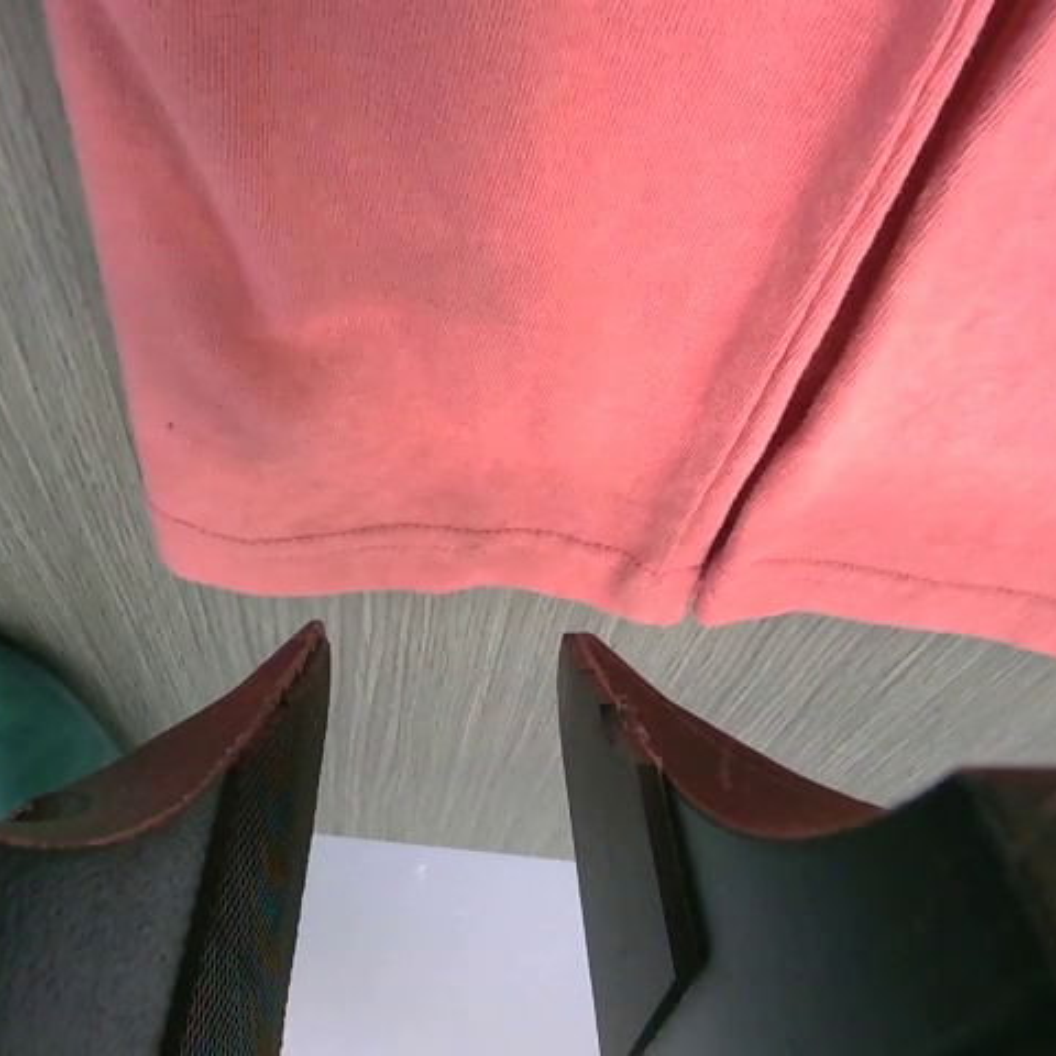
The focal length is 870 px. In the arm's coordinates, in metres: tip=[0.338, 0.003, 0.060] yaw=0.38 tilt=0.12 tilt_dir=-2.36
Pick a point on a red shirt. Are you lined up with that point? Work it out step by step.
Red shirt: at (533, 284)
Where the gripper would land: (476, 446)
Offset right in the image ≈ 0.009 m
Offset up in the image ≈ 0.041 m
Image right, in the arm's axes = (cos(yaw), sin(yaw)) = (cos(0.38), sin(0.38)) = (0.929, 0.371)
Image up, in the arm's axes = (-sin(yaw), cos(yaw)) = (-0.371, 0.929)
Move = offset right * image right + offset up * image up = 0.009 * (0.929, 0.371) + 0.041 * (-0.371, 0.929) = (-0.007, 0.041) m
New position = tip + move = (0.338, 0.003) + (-0.007, 0.041) = (0.331, 0.044) m
Distance to move = sqrt((-0.007)^2 + 0.041^2) = 0.042 m
Lined up (within 0.02 m)? 0.042 >= 0.02, so no
